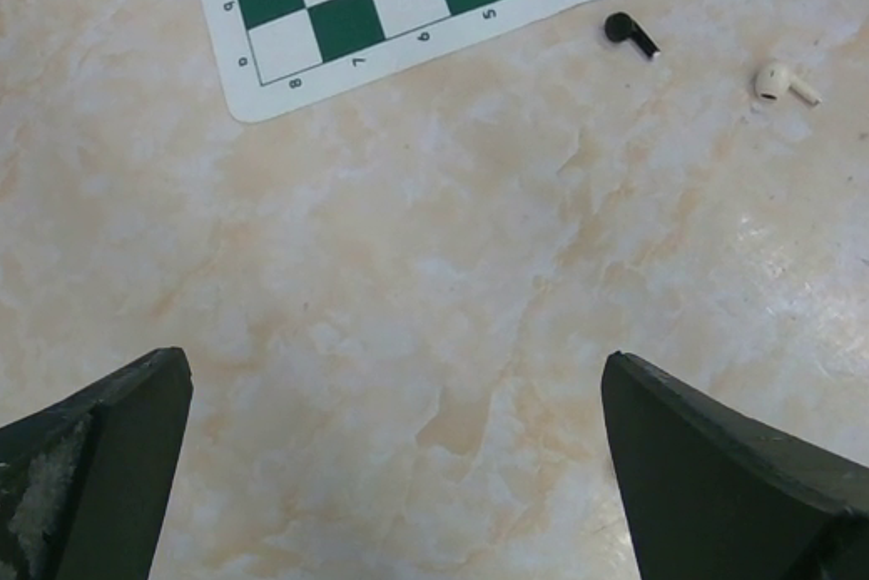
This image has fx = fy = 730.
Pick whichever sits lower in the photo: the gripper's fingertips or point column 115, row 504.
Point column 115, row 504.

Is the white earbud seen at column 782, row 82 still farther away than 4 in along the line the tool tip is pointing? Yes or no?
Yes.

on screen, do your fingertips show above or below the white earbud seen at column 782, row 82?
Below.

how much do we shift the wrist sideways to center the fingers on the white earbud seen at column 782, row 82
0.187 m right.

